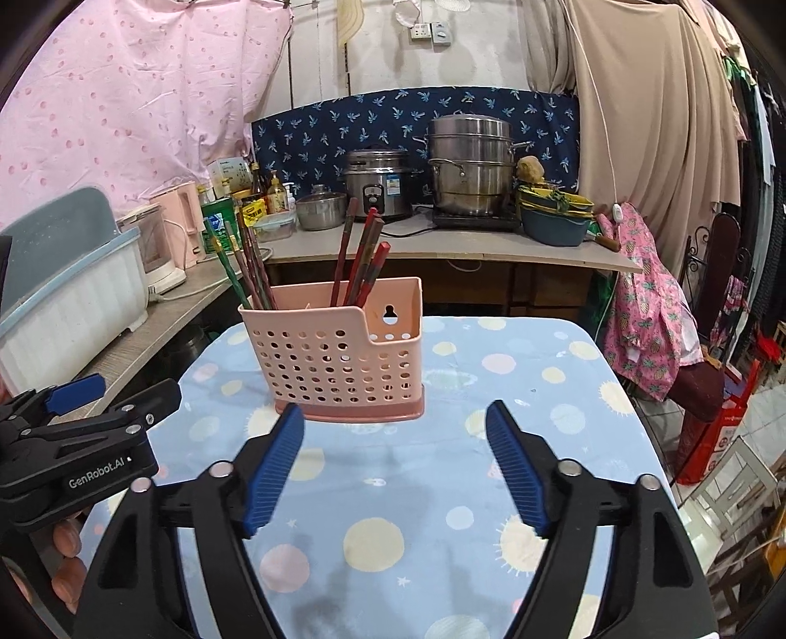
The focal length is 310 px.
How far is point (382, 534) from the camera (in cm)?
22.2
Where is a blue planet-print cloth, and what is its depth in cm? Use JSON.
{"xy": [397, 533], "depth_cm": 22.2}
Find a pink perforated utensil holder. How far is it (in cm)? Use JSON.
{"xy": [345, 363], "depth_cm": 29.8}
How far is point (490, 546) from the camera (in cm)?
20.1
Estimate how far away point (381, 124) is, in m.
1.039
